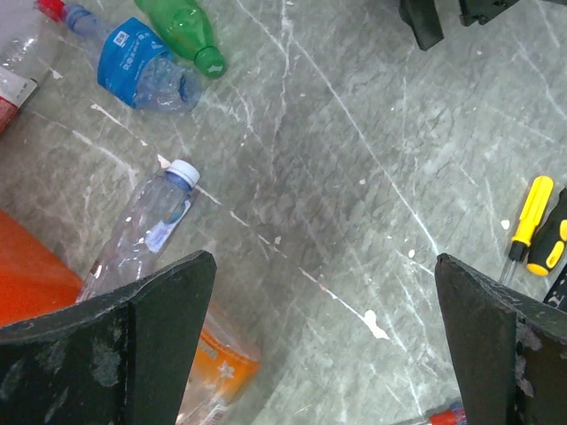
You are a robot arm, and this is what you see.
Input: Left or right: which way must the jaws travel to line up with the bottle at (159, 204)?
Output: left
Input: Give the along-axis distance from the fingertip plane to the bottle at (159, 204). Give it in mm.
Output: 165
